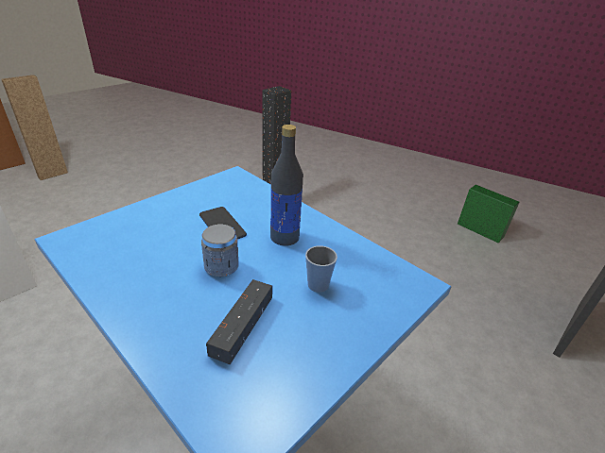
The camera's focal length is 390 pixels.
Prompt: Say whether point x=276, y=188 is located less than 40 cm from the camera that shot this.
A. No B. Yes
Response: A

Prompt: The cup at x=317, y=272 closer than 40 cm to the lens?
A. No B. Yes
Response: A

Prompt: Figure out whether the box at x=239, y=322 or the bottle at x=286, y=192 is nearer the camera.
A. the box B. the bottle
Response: A

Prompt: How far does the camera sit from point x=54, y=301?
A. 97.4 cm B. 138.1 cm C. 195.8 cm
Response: C

